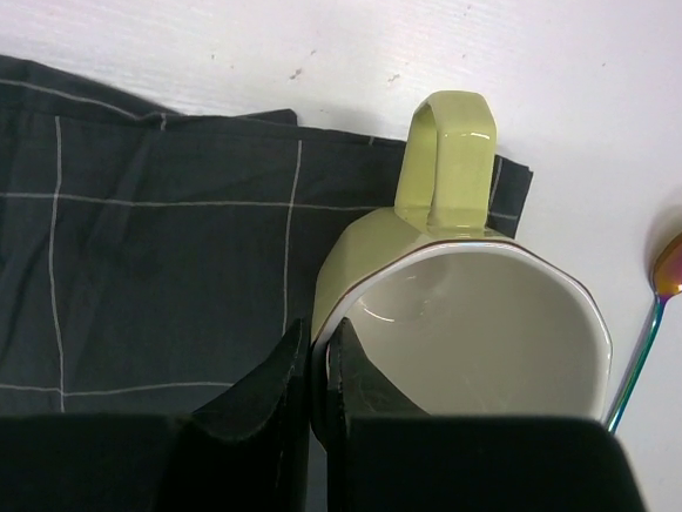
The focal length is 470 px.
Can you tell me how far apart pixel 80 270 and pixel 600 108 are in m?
0.257

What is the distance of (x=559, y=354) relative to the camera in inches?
5.80

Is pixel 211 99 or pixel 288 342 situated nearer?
pixel 288 342

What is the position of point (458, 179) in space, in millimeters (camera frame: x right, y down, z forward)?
(31, -20, 124)

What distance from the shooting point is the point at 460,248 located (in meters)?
0.118

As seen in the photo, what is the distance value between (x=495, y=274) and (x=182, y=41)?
0.160m

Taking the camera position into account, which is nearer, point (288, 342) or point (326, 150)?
point (288, 342)

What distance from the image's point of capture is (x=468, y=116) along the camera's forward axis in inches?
4.87

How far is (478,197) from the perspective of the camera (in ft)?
0.412

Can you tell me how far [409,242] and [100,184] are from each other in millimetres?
136

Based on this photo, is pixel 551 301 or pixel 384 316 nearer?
pixel 551 301

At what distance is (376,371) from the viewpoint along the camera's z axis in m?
0.097

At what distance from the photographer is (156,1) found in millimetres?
193

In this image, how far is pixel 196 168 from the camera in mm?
196

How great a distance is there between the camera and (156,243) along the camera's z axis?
0.201 metres

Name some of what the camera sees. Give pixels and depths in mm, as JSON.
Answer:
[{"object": "iridescent spoon", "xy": [661, 301], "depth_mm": 255}]

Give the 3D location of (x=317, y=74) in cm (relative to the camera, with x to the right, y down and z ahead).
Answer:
(-1.1, -8.1, 20.9)

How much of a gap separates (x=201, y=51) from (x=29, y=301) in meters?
0.130
